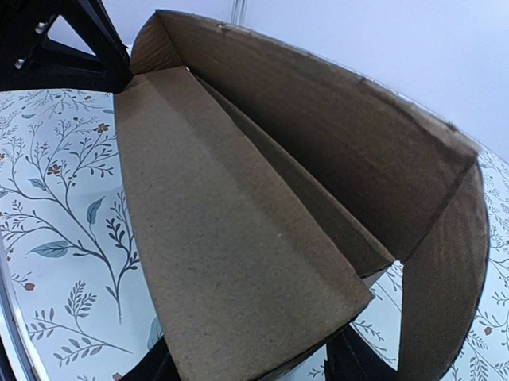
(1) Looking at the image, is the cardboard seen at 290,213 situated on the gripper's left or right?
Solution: Right.
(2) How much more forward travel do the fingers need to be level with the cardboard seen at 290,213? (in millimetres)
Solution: 13 millimetres.
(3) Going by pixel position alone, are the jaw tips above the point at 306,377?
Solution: Yes.
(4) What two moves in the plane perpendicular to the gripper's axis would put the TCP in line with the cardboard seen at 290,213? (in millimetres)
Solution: 10 millimetres right, 43 millimetres up.
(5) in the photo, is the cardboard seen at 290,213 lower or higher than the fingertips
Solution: Higher.
